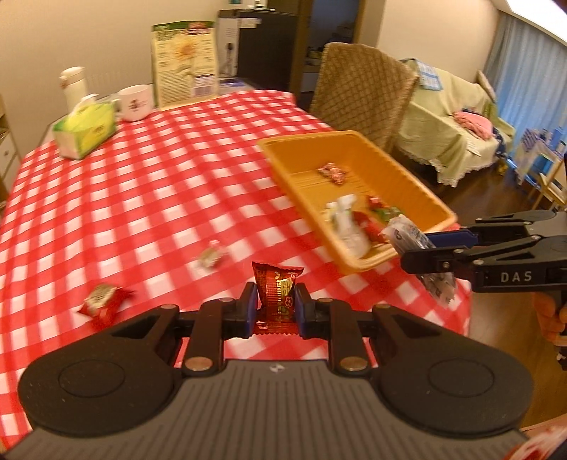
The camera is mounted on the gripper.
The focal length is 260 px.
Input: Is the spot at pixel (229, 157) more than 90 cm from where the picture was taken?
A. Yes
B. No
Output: B
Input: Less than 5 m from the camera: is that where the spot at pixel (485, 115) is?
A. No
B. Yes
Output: B
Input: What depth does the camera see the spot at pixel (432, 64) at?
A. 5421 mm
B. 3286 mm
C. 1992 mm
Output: C
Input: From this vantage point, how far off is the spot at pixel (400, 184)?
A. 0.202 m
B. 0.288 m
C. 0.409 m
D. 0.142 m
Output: C
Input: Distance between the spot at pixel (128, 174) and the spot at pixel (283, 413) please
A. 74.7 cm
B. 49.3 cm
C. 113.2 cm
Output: B
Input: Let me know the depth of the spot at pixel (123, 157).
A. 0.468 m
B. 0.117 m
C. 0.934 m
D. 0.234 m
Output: A
